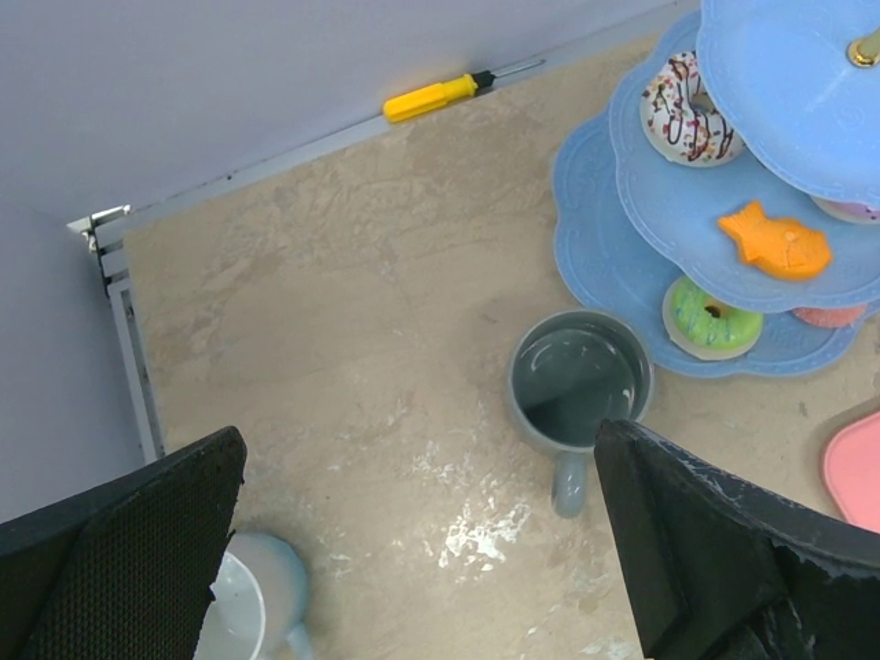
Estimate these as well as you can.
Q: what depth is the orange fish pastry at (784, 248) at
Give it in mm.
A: It's roughly 336 mm from the lens.
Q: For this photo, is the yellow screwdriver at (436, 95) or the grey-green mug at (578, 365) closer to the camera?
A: The grey-green mug, I think.
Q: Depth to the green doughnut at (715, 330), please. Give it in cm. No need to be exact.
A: About 40 cm.
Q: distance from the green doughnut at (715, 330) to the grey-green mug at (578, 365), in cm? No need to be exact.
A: 10 cm
